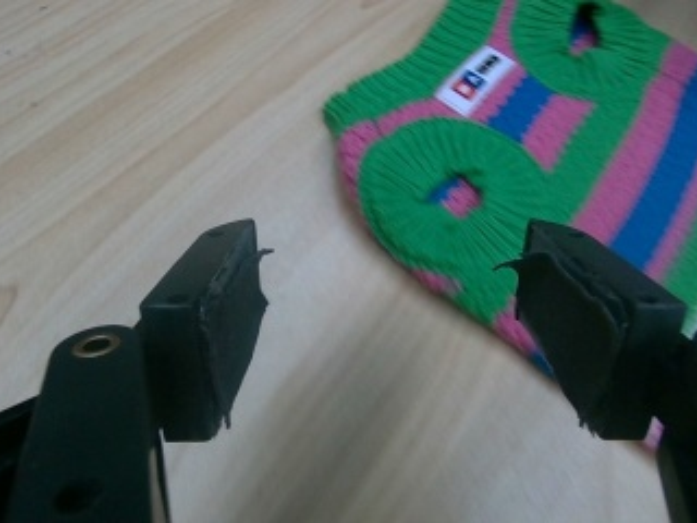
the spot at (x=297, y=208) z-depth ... 6.2 inches.
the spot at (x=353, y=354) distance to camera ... 5.3 inches.
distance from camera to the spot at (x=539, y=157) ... 6.6 inches.
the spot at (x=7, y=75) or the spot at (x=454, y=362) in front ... The spot at (x=454, y=362).
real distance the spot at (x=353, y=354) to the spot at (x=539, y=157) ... 3.8 inches.
